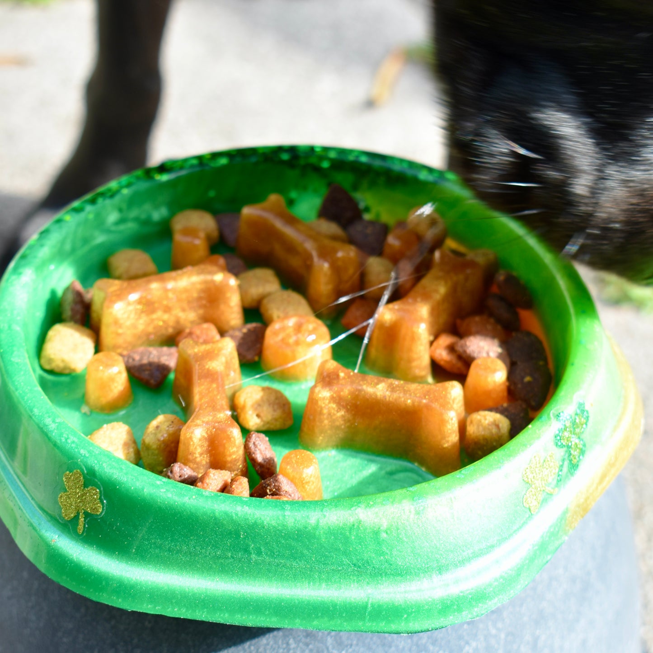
Depth of the round orange treat at (295,347) from the viewer? Use cm. No need to be exact. Format: JSON
Answer:
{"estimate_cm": 31}
Depth of the gold bone-shaped treat at (385,416) from the viewer? Use cm. No need to be exact. Format: JSON
Answer:
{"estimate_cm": 29}
Depth of pixel (1,487) from the viewer? Use cm. No need to be exact. Format: JSON
Answer:
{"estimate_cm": 28}
Depth of pixel (588,323) from the viewer? Use cm. No need to be exact. Format: JSON
Answer:
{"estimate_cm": 30}
Depth of pixel (620,226) from the viewer? Use cm. No need to be exact. Format: JSON
Answer:
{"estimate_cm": 25}
Depth of pixel (86,410) from the viewer? Use cm. No need to be exact. Format: JSON
Answer:
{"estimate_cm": 30}
